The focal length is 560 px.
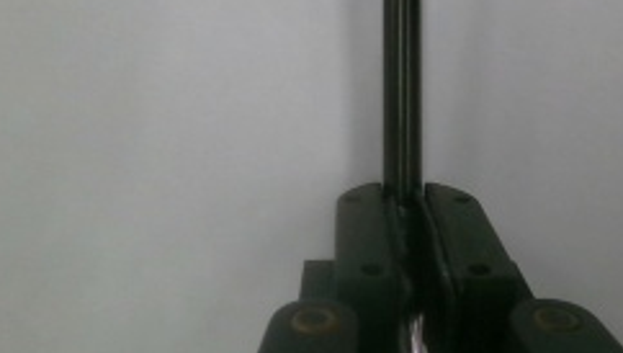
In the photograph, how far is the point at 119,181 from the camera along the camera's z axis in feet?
0.375

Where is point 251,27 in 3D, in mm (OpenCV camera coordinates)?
(-12, -31, 118)

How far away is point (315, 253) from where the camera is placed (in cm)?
11.2

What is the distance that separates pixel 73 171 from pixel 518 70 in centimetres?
9.3

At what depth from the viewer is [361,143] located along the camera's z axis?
0.114 meters

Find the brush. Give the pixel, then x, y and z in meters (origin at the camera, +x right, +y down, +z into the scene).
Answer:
(400, 42), at (0.014, -0.021, 0.087)

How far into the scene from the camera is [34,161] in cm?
11.5

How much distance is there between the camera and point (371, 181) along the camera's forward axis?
107 millimetres

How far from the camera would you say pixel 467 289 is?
7.1 cm

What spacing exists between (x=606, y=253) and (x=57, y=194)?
0.112 m

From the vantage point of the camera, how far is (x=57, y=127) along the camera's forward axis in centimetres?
11.6

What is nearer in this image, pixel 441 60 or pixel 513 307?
pixel 513 307

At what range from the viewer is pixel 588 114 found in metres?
0.114

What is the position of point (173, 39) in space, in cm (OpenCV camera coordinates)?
(-2.8, -2.8, 11.8)

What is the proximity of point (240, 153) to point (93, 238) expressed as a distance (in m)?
0.033

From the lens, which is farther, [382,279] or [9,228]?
[9,228]

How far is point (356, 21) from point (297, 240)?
47 millimetres

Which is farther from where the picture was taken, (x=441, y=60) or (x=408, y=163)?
(x=441, y=60)
